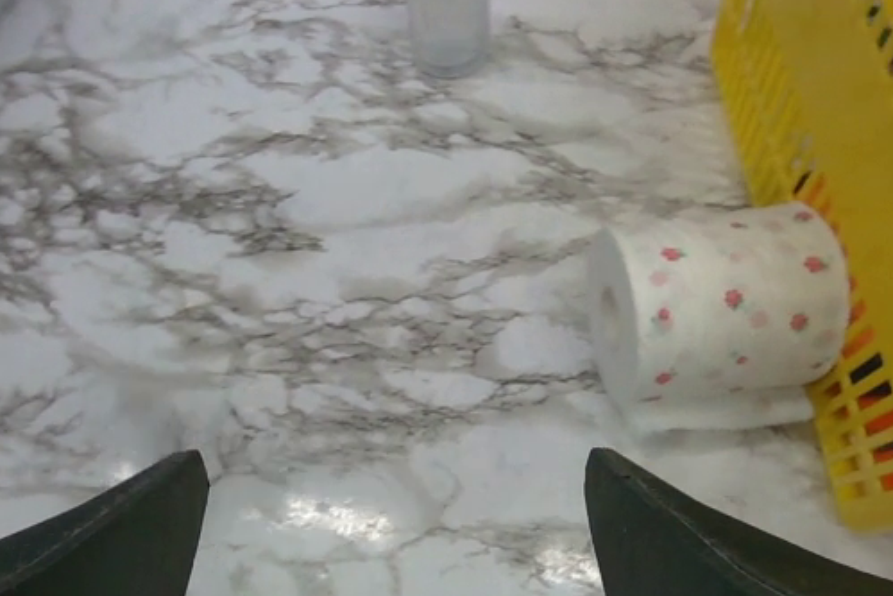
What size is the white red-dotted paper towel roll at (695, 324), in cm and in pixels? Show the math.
Real size ≈ 14.1 cm
Opposite edges: (594, 338), (846, 305)
Size in the image = √((846 − 594)² + (338 − 305)²) = 254 px
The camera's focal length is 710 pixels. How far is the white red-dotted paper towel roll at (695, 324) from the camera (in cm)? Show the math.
Distance = focal length × real size ÷ size in the image = 710 × 14.1 ÷ 254 = 39.4 cm
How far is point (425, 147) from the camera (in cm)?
54.3
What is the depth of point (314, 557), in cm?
44.0
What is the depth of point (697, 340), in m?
0.375
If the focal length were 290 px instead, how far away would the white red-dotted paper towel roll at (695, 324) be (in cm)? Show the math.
Distance = focal length × real size ÷ size in the image = 290 × 14.1 ÷ 254 = 16.1 cm
